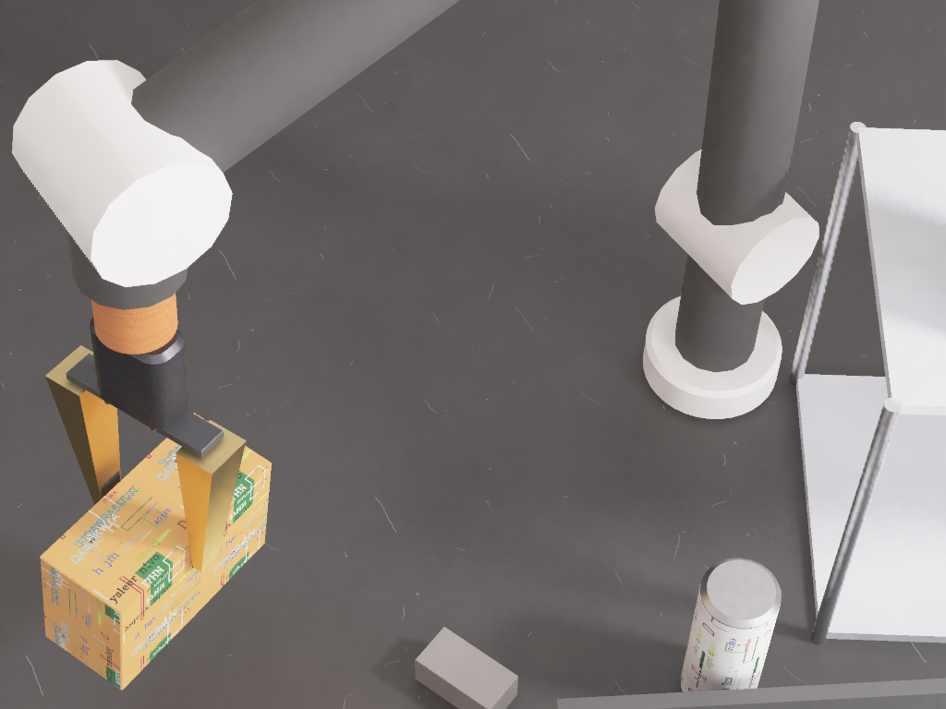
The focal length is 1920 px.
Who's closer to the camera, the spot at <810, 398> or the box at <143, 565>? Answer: box at <143, 565>
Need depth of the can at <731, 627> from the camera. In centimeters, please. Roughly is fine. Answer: 124
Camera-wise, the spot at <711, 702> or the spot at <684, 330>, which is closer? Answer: spot at <711, 702>
